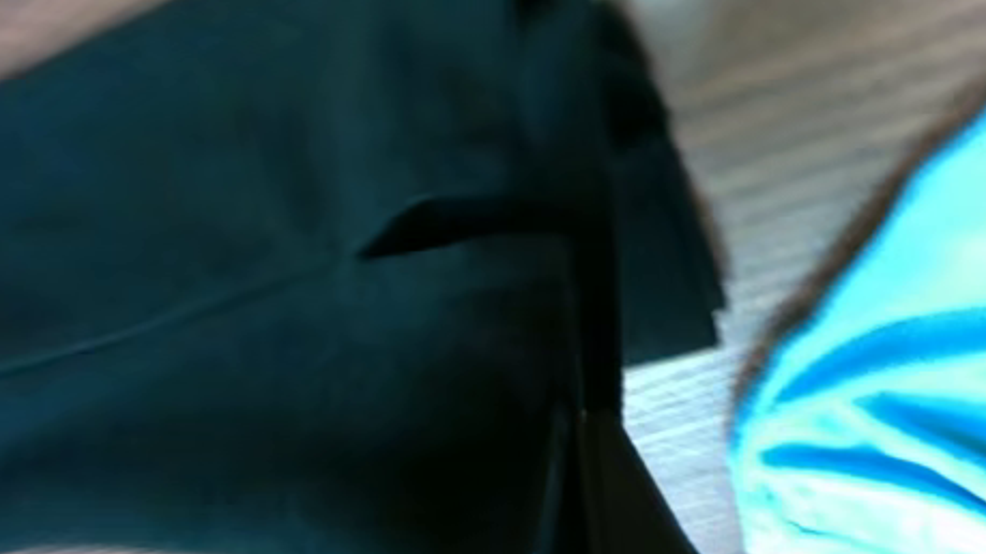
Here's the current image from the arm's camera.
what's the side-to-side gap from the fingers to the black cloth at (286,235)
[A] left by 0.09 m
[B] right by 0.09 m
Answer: [A]
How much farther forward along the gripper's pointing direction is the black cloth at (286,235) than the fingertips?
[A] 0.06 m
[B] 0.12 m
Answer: [B]
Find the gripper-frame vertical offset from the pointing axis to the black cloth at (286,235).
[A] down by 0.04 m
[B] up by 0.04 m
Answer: [A]
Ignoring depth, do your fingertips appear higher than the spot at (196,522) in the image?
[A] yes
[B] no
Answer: [A]
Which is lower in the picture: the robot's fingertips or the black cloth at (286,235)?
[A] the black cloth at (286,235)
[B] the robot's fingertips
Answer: [B]
